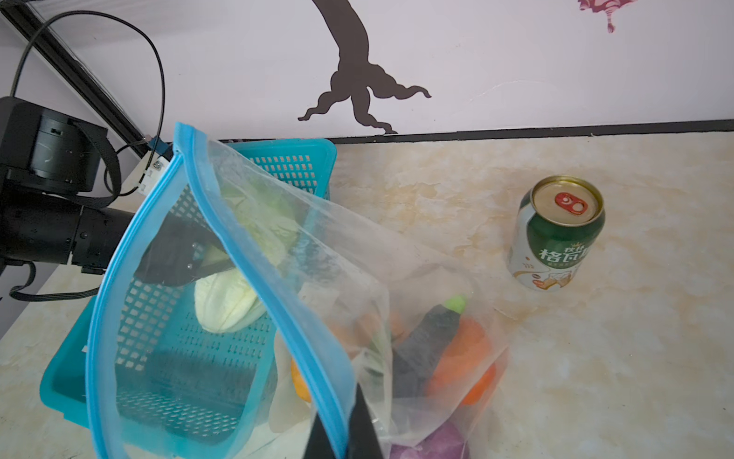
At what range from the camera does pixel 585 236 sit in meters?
0.280

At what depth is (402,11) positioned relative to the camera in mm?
441

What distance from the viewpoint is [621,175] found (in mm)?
423

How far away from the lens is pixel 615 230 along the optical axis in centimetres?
38.6

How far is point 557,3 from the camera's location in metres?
0.406

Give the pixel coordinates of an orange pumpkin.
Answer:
[465,362]

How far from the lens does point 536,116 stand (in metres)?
0.512

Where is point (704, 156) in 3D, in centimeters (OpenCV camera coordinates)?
(40.6, -8.3, 41.5)

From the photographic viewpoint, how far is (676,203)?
390mm

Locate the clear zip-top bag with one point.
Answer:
(322, 245)

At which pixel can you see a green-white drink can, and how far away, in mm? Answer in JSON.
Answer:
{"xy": [556, 236], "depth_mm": 286}

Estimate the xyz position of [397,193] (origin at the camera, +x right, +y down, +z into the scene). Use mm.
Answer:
(44, -52, 484)

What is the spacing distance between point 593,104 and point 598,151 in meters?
0.080

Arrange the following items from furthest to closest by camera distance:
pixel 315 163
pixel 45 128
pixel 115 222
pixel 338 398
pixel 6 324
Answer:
1. pixel 6 324
2. pixel 315 163
3. pixel 115 222
4. pixel 45 128
5. pixel 338 398

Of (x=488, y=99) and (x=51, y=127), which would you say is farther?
(x=488, y=99)

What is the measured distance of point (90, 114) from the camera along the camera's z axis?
2.119 ft

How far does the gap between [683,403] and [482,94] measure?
40.8 cm

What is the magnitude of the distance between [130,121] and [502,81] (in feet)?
2.629

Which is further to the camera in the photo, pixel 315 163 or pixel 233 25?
pixel 233 25

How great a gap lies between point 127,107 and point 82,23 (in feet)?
0.563
